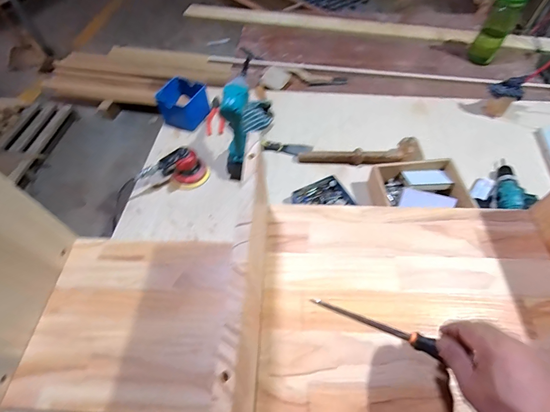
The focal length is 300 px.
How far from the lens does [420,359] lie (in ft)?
1.379

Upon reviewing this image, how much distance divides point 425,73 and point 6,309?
4.519ft

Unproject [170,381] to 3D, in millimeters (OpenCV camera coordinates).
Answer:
(-195, 326, 561)

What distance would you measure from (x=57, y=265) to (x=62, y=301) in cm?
9.7

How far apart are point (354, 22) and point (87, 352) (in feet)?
5.016

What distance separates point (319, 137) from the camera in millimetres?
966

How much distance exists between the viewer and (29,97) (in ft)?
6.683

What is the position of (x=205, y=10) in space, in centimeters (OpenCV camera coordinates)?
(-31.9, -89.9, 138.6)

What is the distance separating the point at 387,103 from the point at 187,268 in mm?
852

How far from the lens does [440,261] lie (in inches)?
19.55

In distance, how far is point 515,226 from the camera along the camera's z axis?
530 mm

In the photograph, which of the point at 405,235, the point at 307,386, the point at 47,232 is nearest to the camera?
the point at 307,386

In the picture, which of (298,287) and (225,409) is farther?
(298,287)

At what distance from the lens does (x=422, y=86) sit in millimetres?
1088

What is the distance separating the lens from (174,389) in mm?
556

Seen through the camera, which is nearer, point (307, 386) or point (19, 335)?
point (307, 386)

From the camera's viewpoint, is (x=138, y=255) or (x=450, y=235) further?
(x=138, y=255)

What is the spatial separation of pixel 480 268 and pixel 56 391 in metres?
0.761

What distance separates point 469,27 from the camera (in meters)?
1.272

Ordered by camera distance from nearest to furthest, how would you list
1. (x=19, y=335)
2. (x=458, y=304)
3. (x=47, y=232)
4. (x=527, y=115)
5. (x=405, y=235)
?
(x=458, y=304) < (x=405, y=235) < (x=19, y=335) < (x=47, y=232) < (x=527, y=115)

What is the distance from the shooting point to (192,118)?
100.1cm

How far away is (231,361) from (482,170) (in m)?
0.900

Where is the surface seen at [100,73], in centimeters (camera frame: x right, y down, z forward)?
(-120.8, -91.7, 208.8)
